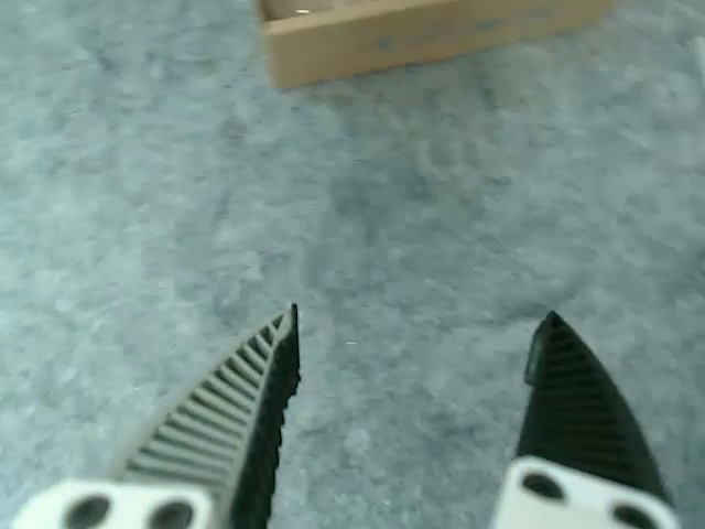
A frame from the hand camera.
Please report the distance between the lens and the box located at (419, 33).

19.8 centimeters

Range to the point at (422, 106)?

23.3 centimeters

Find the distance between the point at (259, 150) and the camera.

23.5 centimeters

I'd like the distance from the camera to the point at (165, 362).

22.4 centimeters

